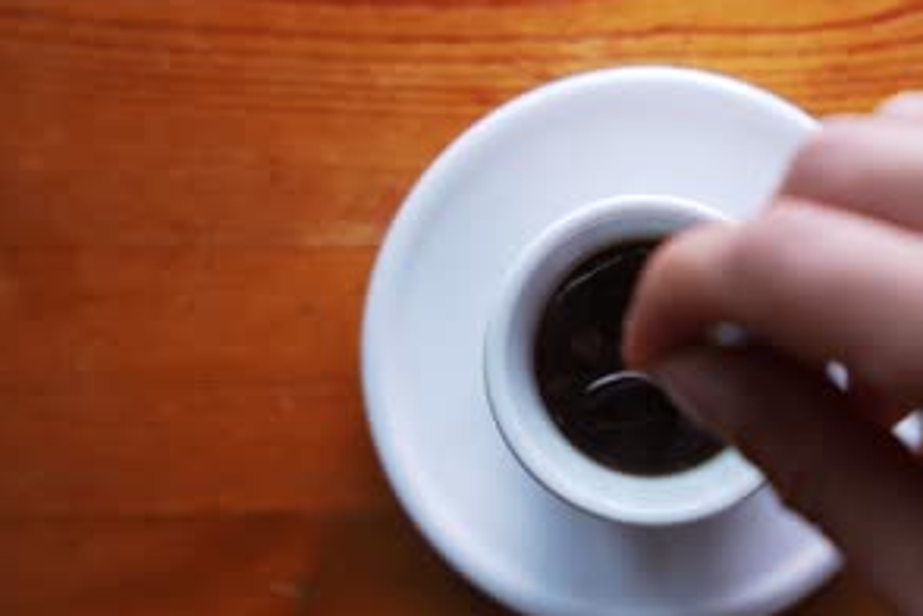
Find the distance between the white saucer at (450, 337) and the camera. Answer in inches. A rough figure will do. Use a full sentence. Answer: Relative to the camera, the white saucer at (450, 337) sits at a depth of 16 inches.
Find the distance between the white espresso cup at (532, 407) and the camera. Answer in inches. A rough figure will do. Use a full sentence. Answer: Relative to the camera, the white espresso cup at (532, 407) sits at a depth of 15 inches.
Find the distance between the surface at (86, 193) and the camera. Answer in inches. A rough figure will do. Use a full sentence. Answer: Relative to the camera, the surface at (86, 193) sits at a depth of 17 inches.
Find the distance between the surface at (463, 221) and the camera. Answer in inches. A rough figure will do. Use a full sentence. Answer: Relative to the camera, the surface at (463, 221) sits at a depth of 16 inches.
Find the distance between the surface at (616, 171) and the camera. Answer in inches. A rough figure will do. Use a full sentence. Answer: Relative to the camera, the surface at (616, 171) sits at a depth of 16 inches.
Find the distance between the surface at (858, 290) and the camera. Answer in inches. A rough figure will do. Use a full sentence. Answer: Relative to the camera, the surface at (858, 290) sits at a depth of 12 inches.
